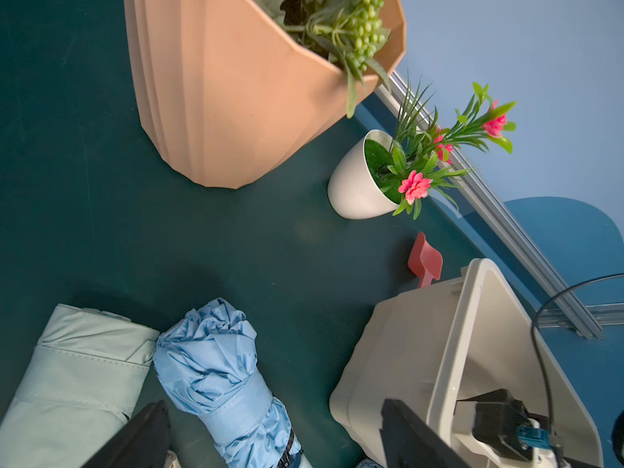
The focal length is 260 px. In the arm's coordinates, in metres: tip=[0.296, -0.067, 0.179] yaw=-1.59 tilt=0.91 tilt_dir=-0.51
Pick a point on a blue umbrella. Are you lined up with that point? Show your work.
Blue umbrella: pixel (205, 354)
Going straight down, the gripper lands at: (195, 370)
Error right in the picture ≈ 0.005 m
Error up in the picture ≈ 0.009 m
Picture right, in the arm's axes = (cos(yaw), sin(yaw)) = (cos(-1.59), sin(-1.59)) = (-0.019, -1.000)
Picture up, in the arm's axes = (-sin(yaw), cos(yaw)) = (1.000, -0.019)
Move = error right · picture right + error up · picture up = 0.005 · (-0.019, -1.000) + 0.009 · (1.000, -0.019) = (0.009, -0.005) m
New position = tip + move = (0.296, -0.067) + (0.009, -0.005) = (0.305, -0.072) m
Length of the move = √(0.009² + (-0.005)²) = 0.010 m
Lined up (within 0.02 m)? 0.010 < 0.02, so yes
